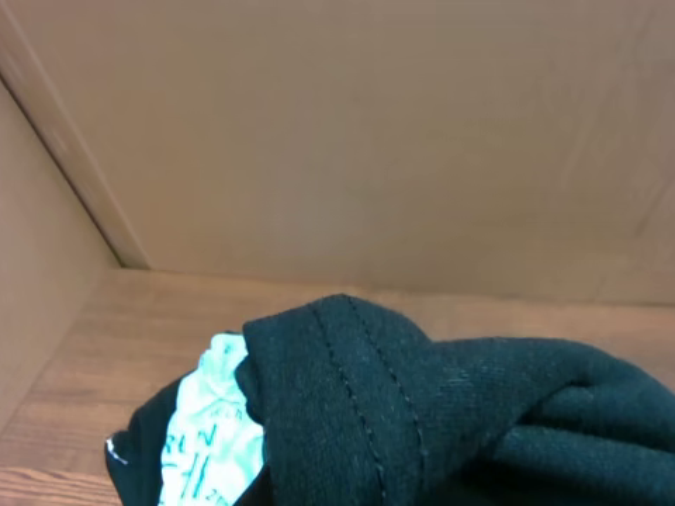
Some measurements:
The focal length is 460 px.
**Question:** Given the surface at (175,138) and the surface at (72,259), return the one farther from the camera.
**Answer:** surface at (72,259)

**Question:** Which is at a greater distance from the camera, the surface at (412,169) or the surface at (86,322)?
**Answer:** surface at (86,322)

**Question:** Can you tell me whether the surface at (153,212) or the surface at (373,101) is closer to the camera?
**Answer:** surface at (373,101)

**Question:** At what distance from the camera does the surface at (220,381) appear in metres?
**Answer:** 0.676

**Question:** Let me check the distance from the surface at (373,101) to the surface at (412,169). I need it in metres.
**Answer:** 0.113

